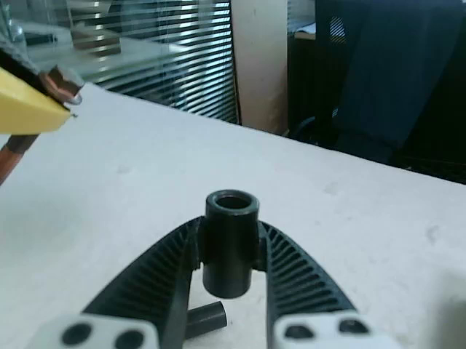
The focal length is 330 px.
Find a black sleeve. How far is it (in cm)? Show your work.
Position in the image: (232, 251)
Edges: (228, 190), (230, 298)
Size in pixels = sqrt((230 - 228)^2 + (298 - 190)^2) = 108 px
Real size ≈ 4.2 cm
Distance = focal length * real size / size in pixels = 330 * 4.2 / 108 = 12.8 cm
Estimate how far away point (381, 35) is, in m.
0.429
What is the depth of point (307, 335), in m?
0.074
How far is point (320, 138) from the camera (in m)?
0.647
